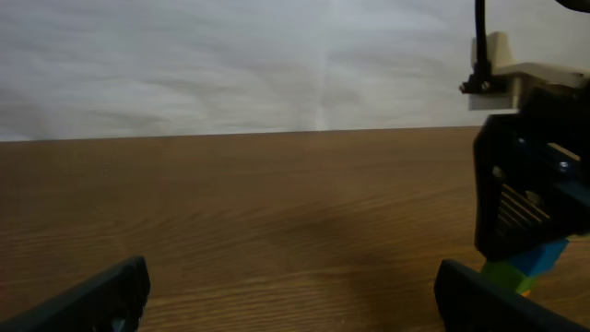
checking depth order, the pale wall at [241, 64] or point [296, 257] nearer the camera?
point [296, 257]
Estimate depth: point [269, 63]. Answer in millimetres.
582 millimetres
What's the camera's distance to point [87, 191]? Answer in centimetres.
42.0 centimetres
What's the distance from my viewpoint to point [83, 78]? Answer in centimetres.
51.1 centimetres
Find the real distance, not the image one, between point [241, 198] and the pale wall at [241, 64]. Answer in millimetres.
280 millimetres
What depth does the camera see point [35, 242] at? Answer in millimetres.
330 millimetres
